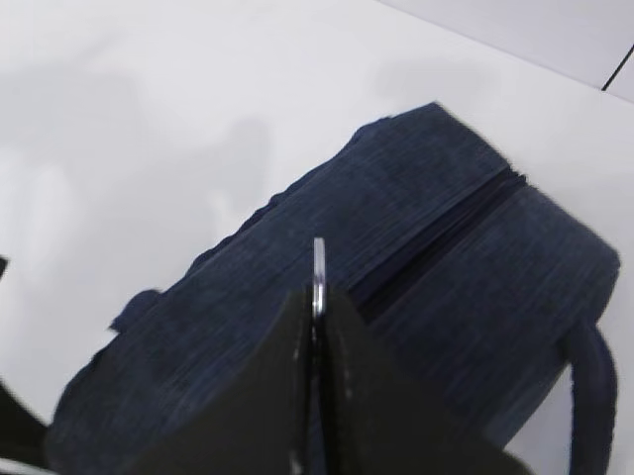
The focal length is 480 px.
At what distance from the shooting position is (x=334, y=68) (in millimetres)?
463

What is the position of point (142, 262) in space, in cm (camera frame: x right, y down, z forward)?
(-13.5, 3.3, 37.1)

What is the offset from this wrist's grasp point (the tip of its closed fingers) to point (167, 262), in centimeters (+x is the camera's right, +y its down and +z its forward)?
(-11.4, 0.7, 24.9)

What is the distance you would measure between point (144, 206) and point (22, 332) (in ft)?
0.405

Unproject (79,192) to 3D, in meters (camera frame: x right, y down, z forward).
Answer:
(-0.197, -0.022, 0.402)

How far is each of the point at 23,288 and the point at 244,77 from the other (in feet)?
0.840

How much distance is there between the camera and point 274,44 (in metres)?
0.480

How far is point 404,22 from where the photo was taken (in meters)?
0.490

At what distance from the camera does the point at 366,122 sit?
1.416ft

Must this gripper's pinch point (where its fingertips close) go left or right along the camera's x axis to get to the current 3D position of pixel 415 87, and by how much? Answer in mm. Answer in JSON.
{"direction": "right", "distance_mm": 90}

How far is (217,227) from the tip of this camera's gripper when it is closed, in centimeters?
27.6

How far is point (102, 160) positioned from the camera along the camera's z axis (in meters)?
0.416

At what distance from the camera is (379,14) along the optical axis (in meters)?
0.496

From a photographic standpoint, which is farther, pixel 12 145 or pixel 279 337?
pixel 12 145

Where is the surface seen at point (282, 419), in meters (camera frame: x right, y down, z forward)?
(-0.005, 0.028, 0.068)

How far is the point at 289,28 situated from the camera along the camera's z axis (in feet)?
1.607

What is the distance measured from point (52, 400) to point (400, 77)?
1.250ft

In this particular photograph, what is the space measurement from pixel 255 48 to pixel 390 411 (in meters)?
0.457

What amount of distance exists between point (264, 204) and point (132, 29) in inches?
9.85

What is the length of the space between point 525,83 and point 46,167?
0.429m

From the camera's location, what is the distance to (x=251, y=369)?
0.270 feet

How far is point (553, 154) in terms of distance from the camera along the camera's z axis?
1.347 feet

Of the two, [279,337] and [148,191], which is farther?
[148,191]

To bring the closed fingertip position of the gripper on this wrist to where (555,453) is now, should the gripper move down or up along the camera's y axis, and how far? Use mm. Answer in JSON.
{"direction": "down", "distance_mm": 121}
